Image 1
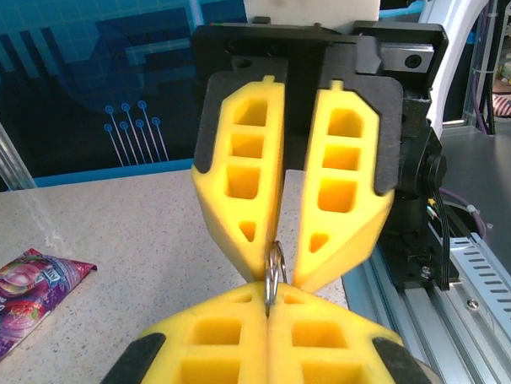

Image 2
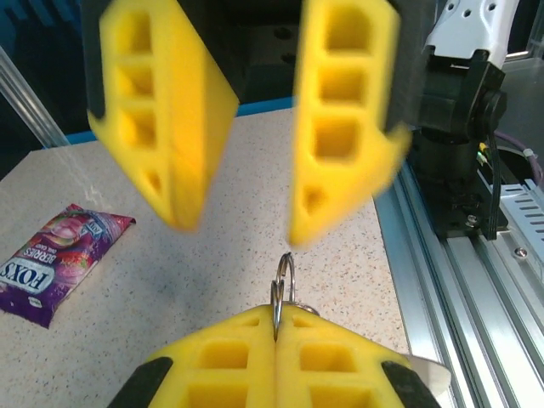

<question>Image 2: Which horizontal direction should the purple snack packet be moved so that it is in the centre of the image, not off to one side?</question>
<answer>right</answer>
